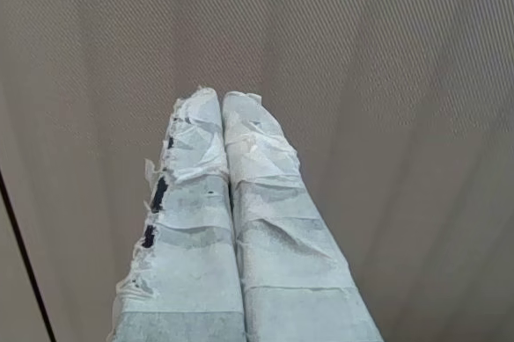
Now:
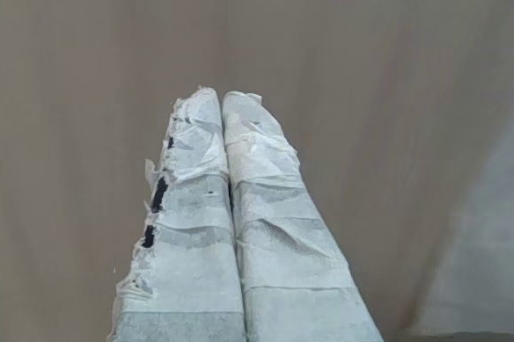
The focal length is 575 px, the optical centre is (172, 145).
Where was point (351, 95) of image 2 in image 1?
out of view
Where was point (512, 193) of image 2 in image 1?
out of view
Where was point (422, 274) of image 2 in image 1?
out of view
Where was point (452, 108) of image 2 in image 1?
out of view
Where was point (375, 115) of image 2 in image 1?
out of view
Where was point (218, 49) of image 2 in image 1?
[433, 51]
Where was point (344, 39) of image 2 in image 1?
out of view
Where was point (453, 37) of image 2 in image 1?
out of view
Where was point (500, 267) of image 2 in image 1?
out of view
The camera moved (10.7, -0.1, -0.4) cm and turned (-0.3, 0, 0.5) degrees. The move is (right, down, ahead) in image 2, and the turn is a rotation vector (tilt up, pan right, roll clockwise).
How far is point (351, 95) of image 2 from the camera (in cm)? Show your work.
In image 1: out of view, so can't triangulate
Depth: about 31.4 cm
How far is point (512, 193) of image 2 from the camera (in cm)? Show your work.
In image 1: out of view, so can't triangulate
Depth: about 41.3 cm
